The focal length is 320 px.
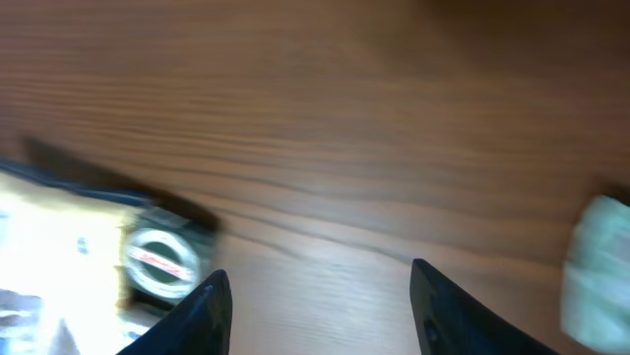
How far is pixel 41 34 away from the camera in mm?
245

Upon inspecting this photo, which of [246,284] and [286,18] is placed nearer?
[286,18]

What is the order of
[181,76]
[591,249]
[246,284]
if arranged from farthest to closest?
[246,284]
[181,76]
[591,249]

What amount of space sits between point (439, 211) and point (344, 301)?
9.6cm

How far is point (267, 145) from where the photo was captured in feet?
0.729

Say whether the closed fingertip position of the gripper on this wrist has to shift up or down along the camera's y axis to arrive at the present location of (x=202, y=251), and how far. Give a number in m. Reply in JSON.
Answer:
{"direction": "down", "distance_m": 0.021}

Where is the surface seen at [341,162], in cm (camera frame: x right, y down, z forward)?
(1.9, -0.9, 21.2)

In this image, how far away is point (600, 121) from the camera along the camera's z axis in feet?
0.564

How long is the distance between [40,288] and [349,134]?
27.2cm

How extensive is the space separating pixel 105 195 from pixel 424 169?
0.779 ft

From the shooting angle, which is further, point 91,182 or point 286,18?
point 91,182

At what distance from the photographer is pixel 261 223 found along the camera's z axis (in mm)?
237

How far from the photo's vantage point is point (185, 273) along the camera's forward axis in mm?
233

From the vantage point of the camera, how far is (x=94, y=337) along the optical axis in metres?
0.269

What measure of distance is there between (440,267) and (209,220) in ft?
0.562

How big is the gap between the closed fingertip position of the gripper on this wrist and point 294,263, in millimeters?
148

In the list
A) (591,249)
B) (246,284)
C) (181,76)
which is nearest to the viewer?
(591,249)

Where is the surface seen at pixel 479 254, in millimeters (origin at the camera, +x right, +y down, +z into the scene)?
(108, 51, 204)

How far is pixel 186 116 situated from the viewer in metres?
0.232

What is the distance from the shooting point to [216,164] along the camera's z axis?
23.5 centimetres

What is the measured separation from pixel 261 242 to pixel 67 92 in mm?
196

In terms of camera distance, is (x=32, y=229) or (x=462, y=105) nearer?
(x=462, y=105)

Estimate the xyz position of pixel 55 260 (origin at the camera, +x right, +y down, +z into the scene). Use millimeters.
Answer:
(-195, 64, 240)

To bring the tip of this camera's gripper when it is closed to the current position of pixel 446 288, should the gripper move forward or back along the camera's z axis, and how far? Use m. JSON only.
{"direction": "back", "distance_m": 0.020}

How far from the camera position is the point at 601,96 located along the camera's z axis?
0.555 feet

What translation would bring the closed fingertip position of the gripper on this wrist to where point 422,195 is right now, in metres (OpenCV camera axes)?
(0.071, -0.022, 0.110)

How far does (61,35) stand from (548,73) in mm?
331
